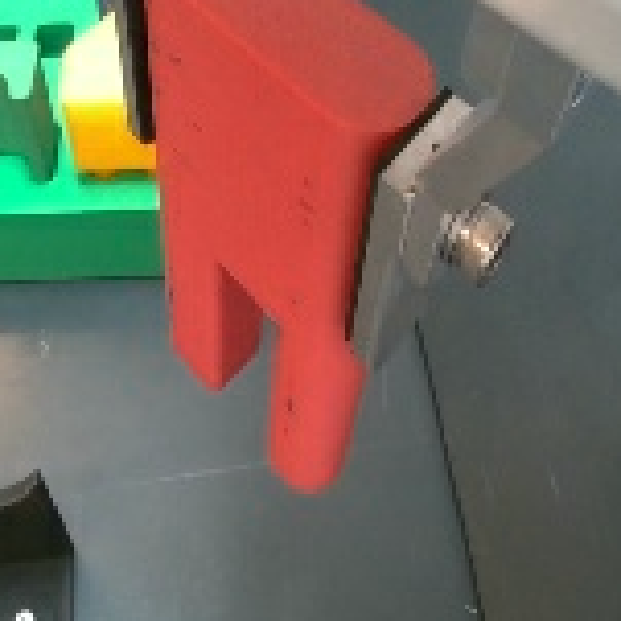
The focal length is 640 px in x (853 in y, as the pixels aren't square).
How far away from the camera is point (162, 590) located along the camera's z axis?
32.3cm

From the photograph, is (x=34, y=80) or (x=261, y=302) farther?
(x=34, y=80)

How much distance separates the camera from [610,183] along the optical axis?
34.0 cm

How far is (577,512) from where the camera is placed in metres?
0.311

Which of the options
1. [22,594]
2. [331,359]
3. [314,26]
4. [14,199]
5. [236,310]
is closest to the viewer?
[314,26]

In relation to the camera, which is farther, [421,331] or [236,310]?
[421,331]

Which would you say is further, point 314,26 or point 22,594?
point 22,594

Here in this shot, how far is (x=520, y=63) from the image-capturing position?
9.6 cm

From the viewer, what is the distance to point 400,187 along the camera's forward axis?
0.110 metres

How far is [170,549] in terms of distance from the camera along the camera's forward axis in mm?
333

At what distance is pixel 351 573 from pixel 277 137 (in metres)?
0.251

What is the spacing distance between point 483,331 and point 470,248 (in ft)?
0.877

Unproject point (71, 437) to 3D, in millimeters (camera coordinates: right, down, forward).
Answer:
(-137, 55, 354)

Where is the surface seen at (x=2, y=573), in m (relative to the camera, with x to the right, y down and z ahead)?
(-0.158, 0.101, 0.310)

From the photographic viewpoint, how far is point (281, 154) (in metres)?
0.125

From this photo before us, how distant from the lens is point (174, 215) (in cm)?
16.5

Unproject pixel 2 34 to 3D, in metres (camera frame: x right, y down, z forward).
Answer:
(-0.217, -0.146, 0.432)

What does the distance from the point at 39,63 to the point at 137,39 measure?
0.239 metres

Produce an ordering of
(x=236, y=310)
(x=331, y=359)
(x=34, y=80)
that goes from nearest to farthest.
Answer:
(x=331, y=359) < (x=236, y=310) < (x=34, y=80)

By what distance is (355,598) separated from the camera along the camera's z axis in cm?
33.3

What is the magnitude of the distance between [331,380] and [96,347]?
26.1 cm

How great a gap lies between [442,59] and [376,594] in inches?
10.38

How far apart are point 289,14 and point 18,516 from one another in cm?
22.9
